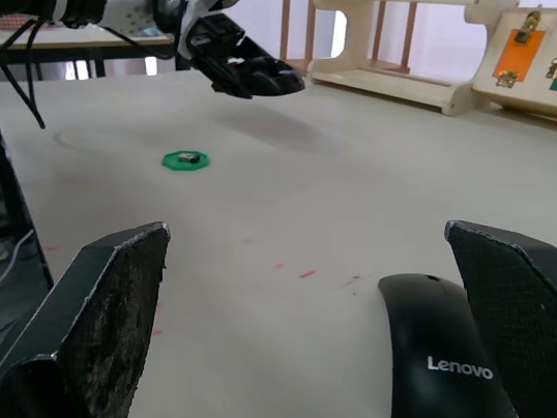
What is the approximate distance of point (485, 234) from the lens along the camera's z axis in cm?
8.8

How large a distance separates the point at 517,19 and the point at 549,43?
0.208 ft

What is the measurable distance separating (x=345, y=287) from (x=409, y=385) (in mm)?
85

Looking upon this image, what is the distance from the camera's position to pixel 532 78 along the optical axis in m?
0.612

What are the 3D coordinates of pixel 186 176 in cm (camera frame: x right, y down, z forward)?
(-8.8, -3.2, 39.3)

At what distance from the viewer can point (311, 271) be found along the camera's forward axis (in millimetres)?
267

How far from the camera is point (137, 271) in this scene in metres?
0.082

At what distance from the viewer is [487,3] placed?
608mm

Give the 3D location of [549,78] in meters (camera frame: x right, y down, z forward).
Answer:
(0.393, -0.190, 0.595)

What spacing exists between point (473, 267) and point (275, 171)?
0.330 m

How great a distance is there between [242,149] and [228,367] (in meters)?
0.307

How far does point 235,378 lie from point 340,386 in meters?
0.048

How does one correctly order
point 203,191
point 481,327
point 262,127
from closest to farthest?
1. point 481,327
2. point 203,191
3. point 262,127

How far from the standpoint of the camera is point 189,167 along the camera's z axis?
40.7cm

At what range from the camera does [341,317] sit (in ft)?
0.758

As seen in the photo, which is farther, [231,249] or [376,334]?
[231,249]

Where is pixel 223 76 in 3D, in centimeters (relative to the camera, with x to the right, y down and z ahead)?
(-6.3, -15.2, 46.5)

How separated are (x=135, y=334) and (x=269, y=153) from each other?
38.9cm

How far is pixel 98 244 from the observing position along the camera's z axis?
0.076m

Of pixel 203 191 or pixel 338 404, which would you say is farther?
pixel 203 191

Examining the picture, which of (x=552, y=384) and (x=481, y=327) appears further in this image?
(x=481, y=327)

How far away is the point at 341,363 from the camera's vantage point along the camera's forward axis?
0.201m

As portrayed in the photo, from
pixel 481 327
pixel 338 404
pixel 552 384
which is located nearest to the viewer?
pixel 552 384
